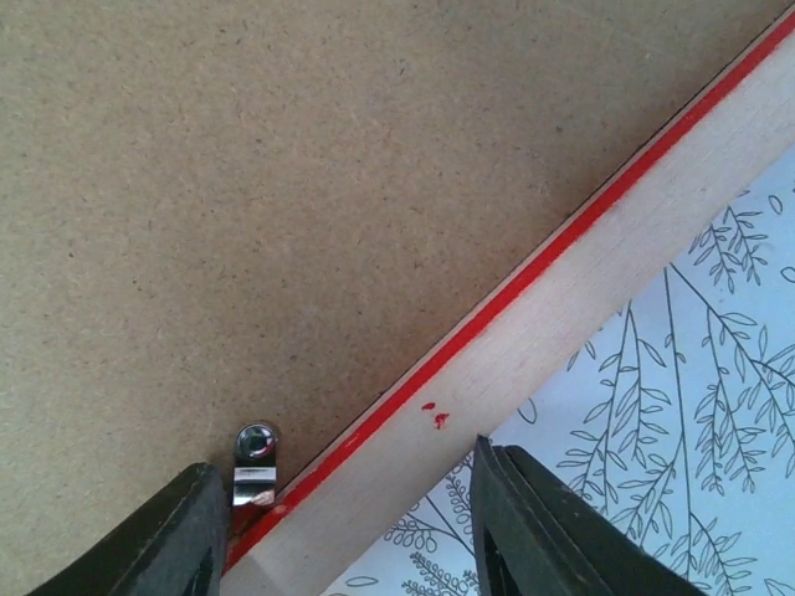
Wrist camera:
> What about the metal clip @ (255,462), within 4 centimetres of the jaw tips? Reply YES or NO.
YES
